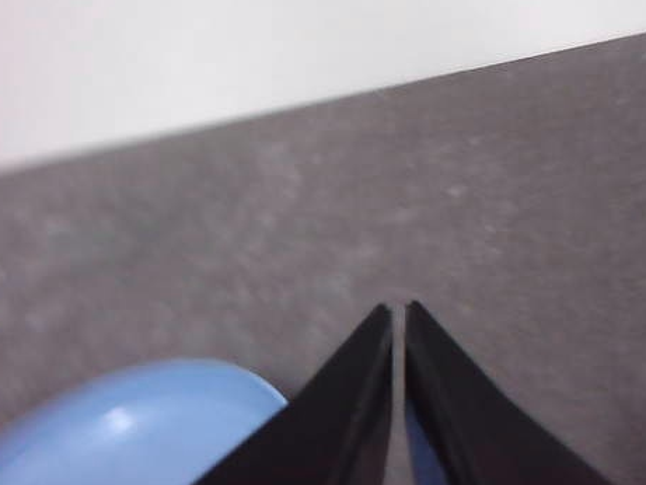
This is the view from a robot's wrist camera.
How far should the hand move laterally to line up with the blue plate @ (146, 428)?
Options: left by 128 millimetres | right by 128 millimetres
left by 128 millimetres

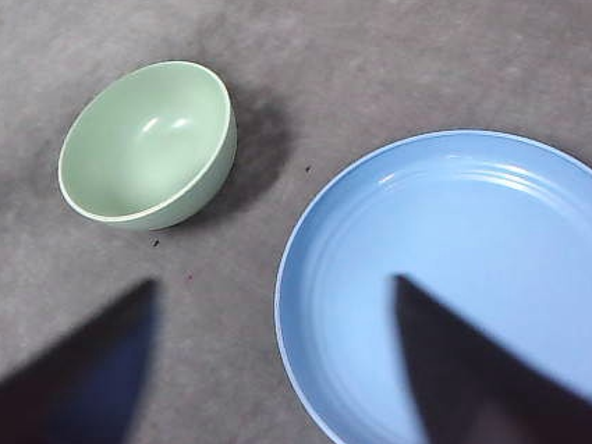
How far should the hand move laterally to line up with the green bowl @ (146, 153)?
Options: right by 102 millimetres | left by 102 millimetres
left by 102 millimetres

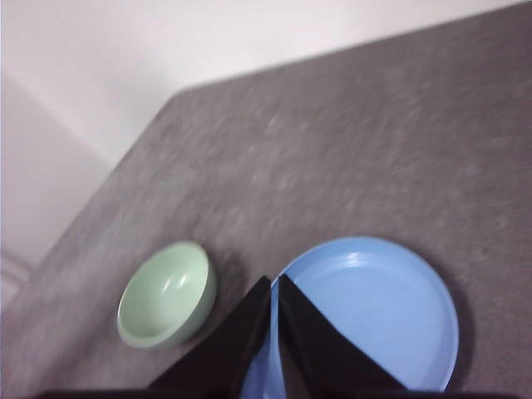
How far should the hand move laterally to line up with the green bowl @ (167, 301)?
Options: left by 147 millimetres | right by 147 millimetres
left by 147 millimetres

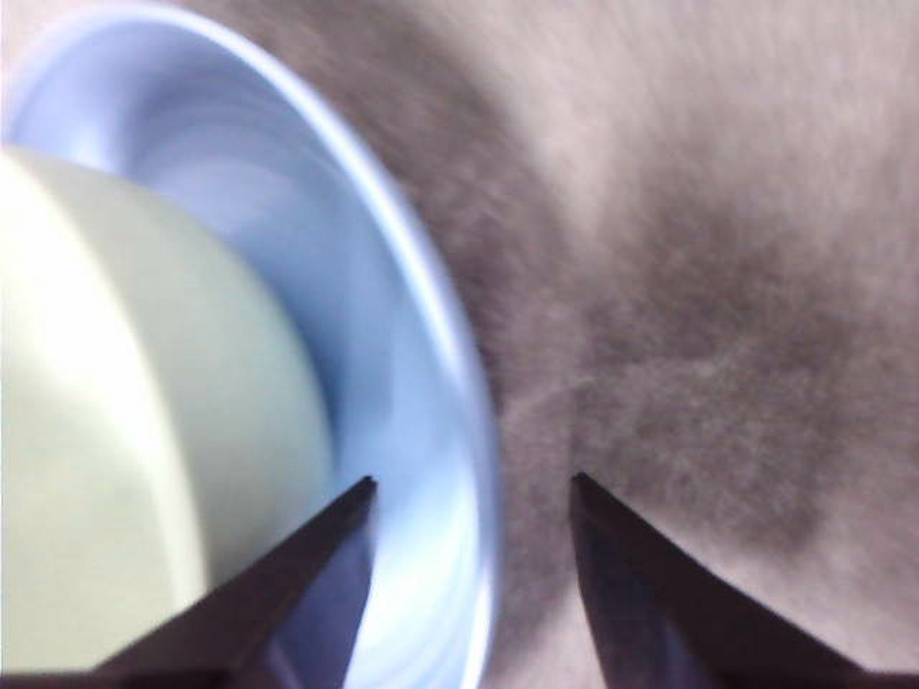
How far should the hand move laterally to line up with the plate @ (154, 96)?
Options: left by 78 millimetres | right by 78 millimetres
left by 78 millimetres

